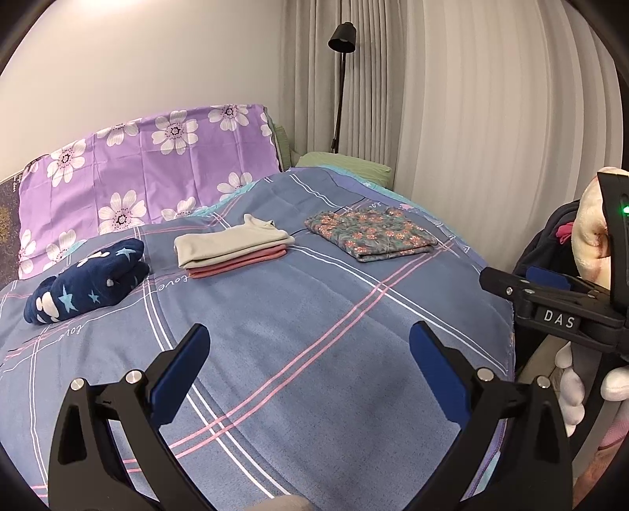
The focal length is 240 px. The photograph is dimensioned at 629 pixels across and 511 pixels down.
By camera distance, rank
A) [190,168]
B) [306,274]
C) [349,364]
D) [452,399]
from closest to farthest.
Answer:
[452,399] < [349,364] < [306,274] < [190,168]

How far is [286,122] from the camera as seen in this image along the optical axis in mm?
1467

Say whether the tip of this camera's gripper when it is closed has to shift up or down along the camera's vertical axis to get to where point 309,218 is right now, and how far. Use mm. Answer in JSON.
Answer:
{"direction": "up", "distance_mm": 142}

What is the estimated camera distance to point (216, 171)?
3.495 feet

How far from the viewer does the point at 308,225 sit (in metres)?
0.65

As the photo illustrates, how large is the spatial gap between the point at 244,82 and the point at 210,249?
4.430 feet

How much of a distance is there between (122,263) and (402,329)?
52.2cm

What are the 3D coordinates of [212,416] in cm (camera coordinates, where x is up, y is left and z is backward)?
(-17.3, 10.6, -20.1)

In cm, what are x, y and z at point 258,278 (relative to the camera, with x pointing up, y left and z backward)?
(-3.9, 9.2, -41.2)

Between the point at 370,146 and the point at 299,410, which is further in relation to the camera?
the point at 370,146

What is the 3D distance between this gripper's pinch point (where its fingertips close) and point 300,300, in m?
0.23

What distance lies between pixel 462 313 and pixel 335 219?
0.41m

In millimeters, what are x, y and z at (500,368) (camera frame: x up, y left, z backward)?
(-163, -273, -241)

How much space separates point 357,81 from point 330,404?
1.33m

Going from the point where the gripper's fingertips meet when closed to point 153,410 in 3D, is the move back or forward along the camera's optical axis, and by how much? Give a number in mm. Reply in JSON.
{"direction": "back", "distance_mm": 78}

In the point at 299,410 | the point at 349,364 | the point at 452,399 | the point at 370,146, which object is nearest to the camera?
the point at 452,399

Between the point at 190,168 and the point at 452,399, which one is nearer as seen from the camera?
the point at 452,399

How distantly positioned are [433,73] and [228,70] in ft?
3.75

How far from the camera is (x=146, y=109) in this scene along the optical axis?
83.8cm

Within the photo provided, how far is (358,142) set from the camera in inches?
45.62

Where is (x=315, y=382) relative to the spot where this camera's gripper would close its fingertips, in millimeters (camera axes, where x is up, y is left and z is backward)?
(-112, -4, -122)

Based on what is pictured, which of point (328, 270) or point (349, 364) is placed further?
point (328, 270)

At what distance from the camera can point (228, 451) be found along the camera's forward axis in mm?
168

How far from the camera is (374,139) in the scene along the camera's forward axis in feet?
3.52

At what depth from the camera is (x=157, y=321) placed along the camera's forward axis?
1.021 feet

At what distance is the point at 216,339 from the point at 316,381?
5.70 inches

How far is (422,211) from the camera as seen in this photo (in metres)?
0.77
